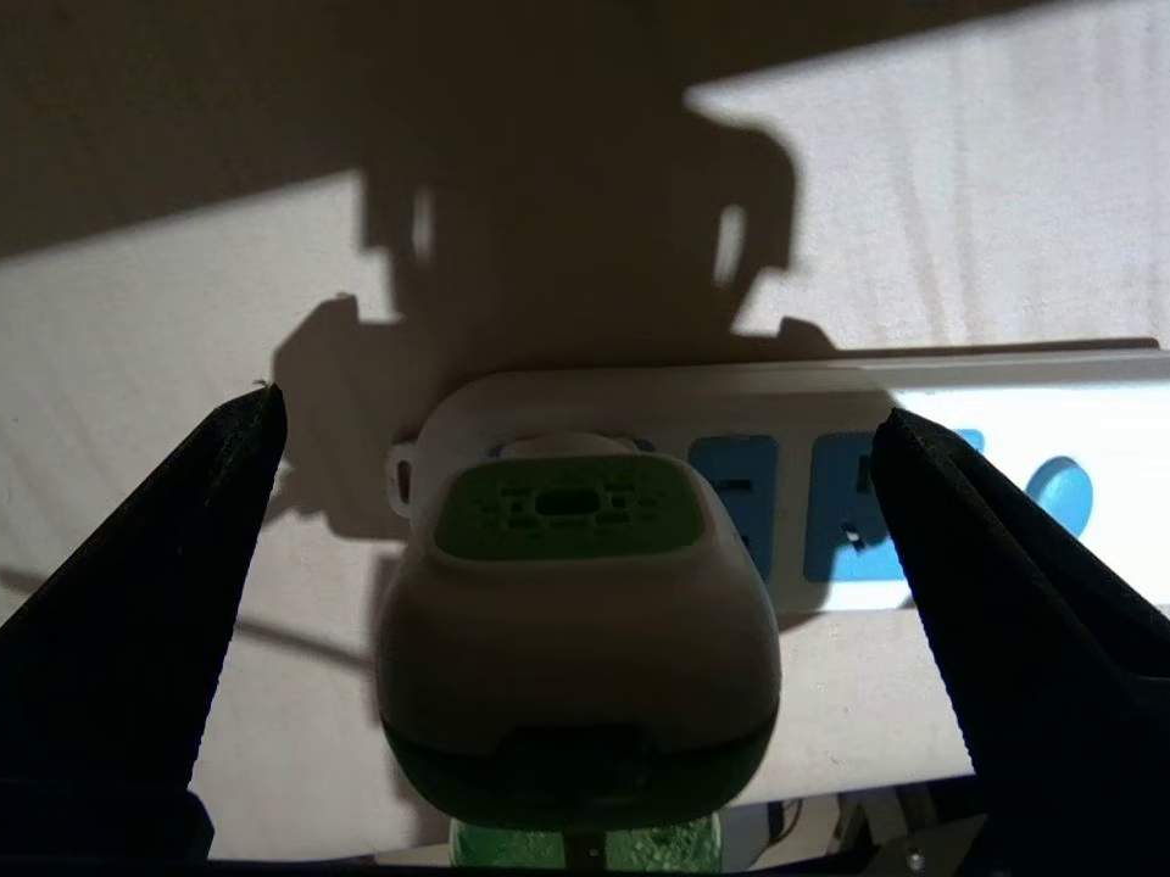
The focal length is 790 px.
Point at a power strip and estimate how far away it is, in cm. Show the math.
Pixel: (1075, 486)
Opposite edges: (814, 362), (821, 610)
Size in the image = √((821 − 814)² + (610 − 362)²) = 248 px
Physical size ≈ 5.5 cm
Distance from the camera = focal length × physical size / size in the image = 790 × 5.5 / 248 = 17.5 cm
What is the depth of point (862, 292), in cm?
17.7
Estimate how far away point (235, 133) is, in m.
0.17
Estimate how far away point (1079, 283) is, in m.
0.17
